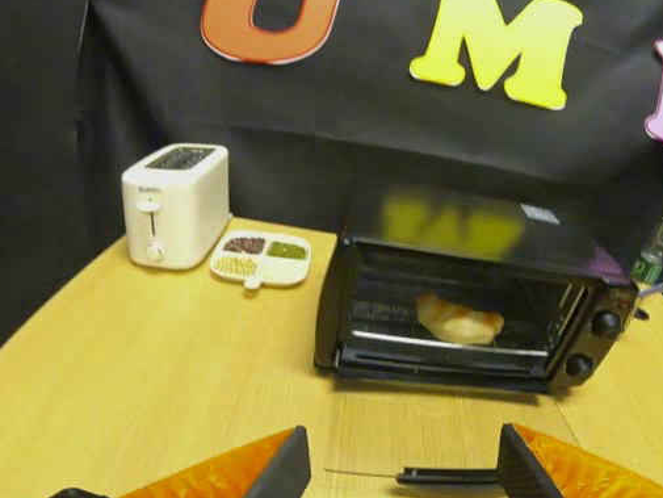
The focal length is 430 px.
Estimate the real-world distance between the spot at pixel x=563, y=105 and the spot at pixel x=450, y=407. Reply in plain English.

Between the spot at pixel x=563, y=105 and the spot at pixel x=450, y=407, the distance is 67.2 cm.

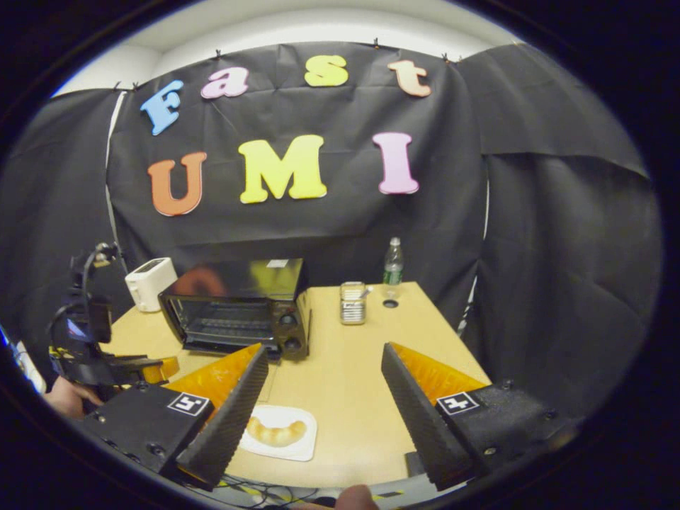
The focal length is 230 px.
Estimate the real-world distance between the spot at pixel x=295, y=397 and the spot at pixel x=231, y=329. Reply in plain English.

Between the spot at pixel x=295, y=397 and the spot at pixel x=231, y=329, the distance is 25.4 cm.

